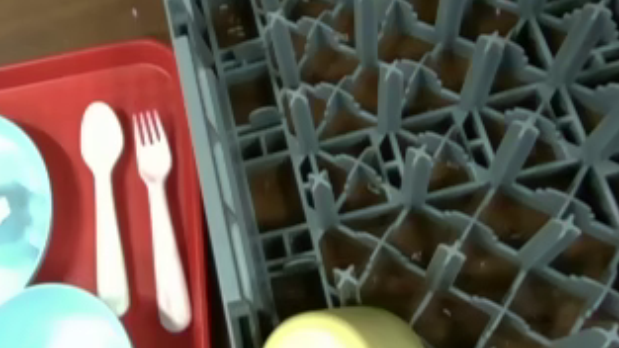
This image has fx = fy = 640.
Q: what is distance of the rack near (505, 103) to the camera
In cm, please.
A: Approx. 43.4cm.
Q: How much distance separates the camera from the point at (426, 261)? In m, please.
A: Approx. 0.412m.
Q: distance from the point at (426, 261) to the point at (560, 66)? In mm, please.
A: Approx. 139mm.
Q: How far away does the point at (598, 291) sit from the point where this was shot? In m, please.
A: Approx. 0.377m.
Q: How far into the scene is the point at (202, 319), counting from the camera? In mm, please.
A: Approx. 401mm.
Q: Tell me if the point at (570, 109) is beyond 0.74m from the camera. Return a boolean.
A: False
